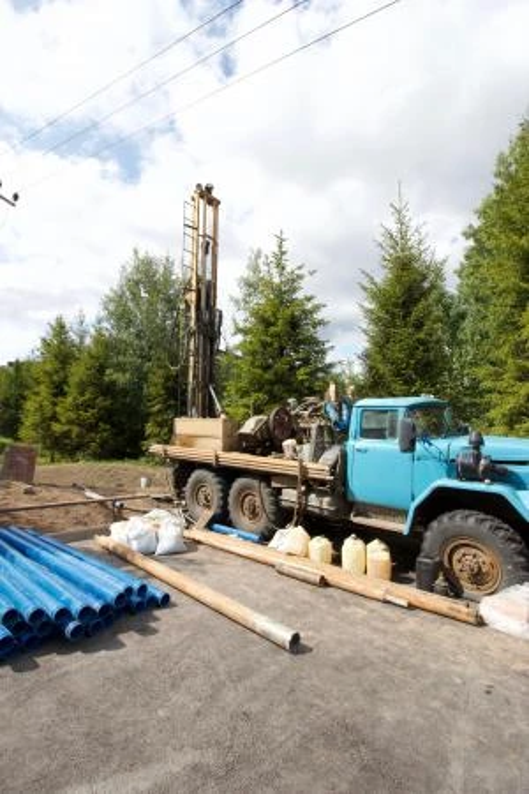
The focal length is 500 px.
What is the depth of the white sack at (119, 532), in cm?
712.9
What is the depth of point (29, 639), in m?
4.156
